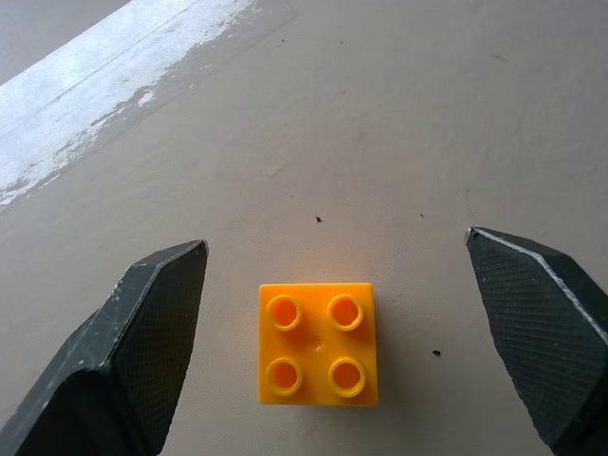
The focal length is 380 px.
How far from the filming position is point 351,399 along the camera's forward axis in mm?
95

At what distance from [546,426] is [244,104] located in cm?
13.4

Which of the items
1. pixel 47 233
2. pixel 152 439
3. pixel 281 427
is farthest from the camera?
pixel 47 233

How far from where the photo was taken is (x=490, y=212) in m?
0.12

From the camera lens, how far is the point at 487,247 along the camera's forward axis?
0.09 meters

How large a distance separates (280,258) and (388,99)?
0.234 feet

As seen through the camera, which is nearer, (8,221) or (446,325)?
(446,325)

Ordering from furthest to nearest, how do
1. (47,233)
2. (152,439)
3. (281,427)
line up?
(47,233) → (281,427) → (152,439)

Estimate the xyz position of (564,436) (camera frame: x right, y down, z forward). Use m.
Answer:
(0.045, 0.036, 0.064)

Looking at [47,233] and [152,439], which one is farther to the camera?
[47,233]

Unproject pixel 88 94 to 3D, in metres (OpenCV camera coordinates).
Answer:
(-0.090, -0.057, 0.156)

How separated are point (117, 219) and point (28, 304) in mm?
45

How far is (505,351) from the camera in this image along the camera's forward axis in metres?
0.08

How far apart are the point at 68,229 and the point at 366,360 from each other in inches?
4.74

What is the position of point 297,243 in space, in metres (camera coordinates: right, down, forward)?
(-0.002, 0.005, 0.130)

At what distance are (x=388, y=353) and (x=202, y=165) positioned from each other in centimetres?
9.3

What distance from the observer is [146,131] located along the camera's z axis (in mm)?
148

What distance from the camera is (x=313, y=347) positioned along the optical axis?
9.9 centimetres

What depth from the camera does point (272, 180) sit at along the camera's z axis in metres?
0.14

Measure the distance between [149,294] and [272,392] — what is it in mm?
47

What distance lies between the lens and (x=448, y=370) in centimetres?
10.9

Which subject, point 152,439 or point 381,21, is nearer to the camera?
point 152,439

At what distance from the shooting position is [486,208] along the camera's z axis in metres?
0.12
